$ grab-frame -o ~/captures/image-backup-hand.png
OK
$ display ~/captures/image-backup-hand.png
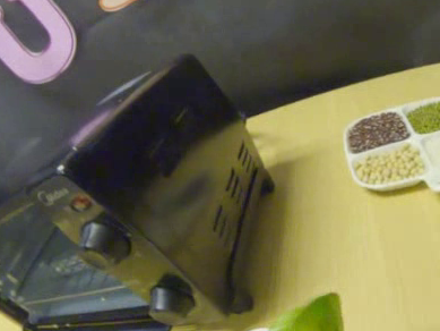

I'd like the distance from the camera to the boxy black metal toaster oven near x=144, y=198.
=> ~249 mm
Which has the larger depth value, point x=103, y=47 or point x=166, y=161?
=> point x=103, y=47
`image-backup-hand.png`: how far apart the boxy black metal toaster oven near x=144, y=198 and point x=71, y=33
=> ~619 mm
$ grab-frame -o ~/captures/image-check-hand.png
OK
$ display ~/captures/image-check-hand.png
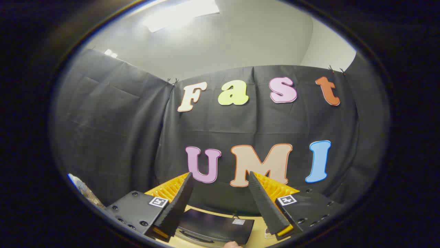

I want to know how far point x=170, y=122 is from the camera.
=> ~940 mm
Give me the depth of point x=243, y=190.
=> ~602 mm
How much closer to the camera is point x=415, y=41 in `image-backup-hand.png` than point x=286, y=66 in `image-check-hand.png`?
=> 159 mm
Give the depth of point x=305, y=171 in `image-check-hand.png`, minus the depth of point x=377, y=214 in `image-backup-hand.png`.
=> 179 mm
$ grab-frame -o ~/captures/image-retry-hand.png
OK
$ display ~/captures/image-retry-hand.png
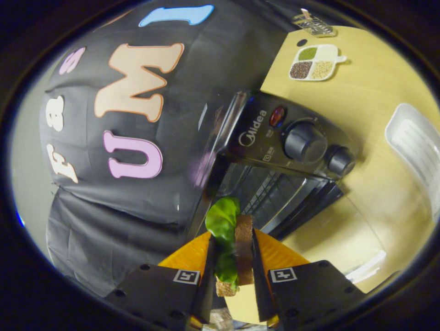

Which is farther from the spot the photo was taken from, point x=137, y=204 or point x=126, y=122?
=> point x=137, y=204
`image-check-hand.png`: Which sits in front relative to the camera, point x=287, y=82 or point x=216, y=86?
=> point x=287, y=82
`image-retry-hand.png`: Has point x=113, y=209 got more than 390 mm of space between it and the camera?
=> yes
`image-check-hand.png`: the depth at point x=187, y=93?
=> ~977 mm
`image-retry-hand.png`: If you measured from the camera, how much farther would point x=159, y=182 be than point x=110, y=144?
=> ~216 mm
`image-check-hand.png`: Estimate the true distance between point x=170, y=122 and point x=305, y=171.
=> ~1111 mm
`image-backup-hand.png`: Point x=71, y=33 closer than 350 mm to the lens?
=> no
